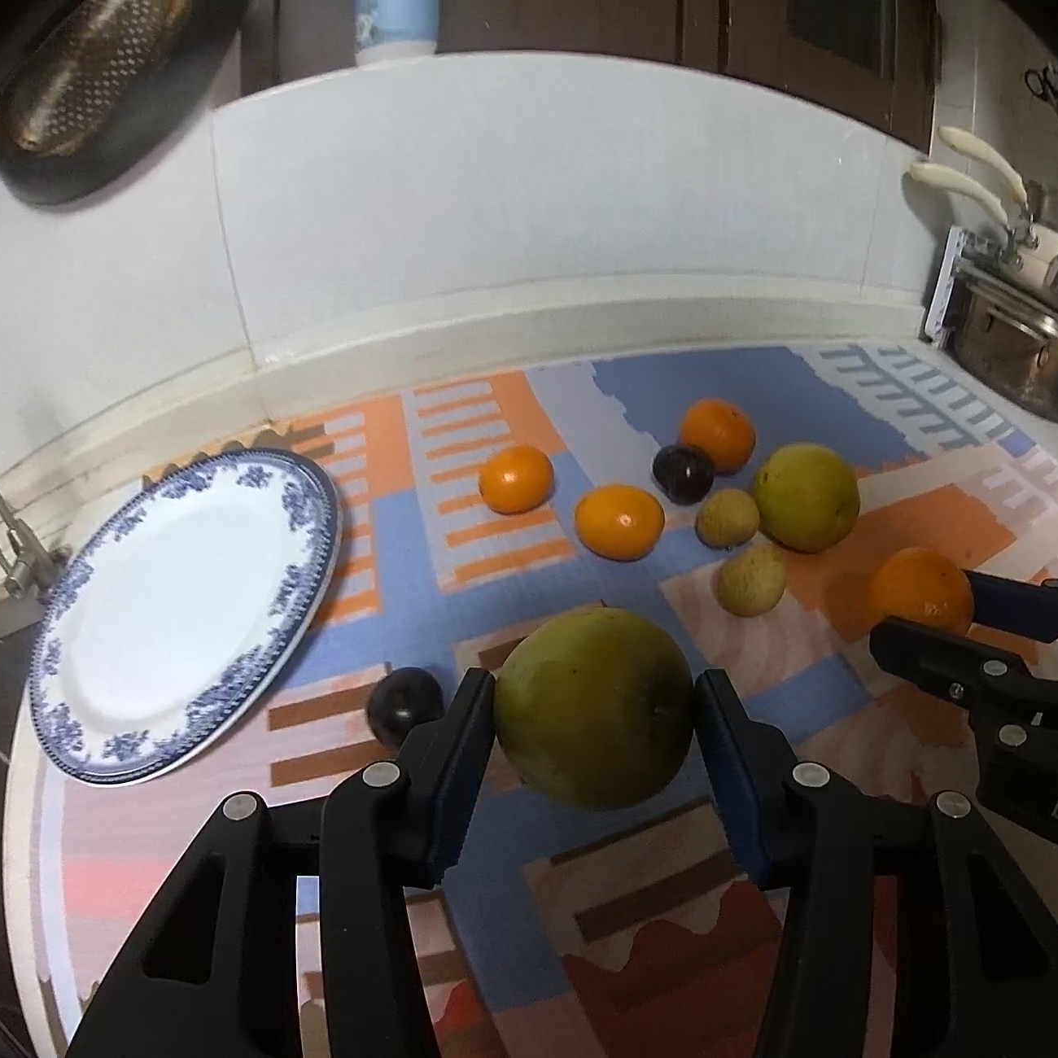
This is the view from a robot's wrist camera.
> With a horizontal ruler's zero at the left edge of the photo, which has the smaller reading, the dark fruit at pixel (408, 696) or the green fruit at pixel (593, 696)?
1) the dark fruit
2) the green fruit
1) the dark fruit
> If the arm is centered on the green fruit at pixel (593, 696) and needs to be centered on the dark fruit at pixel (408, 696), does it move right or left in the camera view?
1) right
2) left
2) left
> Which half of the photo would you search to find the part of the plate at pixel (173, 618), right or left?
1) left
2) right
1) left
> Does the green fruit at pixel (593, 696) fall short of being as close to the camera as the dark fruit at pixel (408, 696)?
1) no
2) yes
1) no
